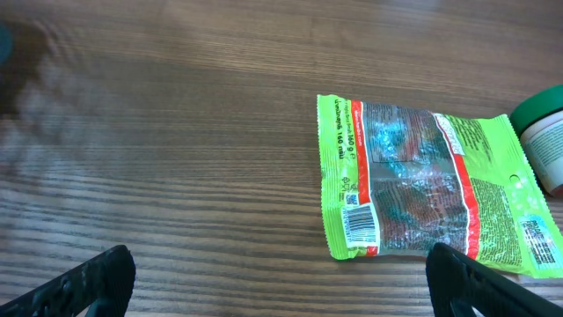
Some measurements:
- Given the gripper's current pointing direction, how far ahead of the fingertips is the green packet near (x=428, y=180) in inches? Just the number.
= 4.4
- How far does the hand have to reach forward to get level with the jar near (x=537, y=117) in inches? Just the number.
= 6.7
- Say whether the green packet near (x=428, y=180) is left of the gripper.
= no
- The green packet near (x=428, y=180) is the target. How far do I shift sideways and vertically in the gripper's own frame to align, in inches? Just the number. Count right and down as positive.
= (4.3, 1.4)
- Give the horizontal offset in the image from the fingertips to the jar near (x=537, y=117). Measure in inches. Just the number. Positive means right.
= 8.9
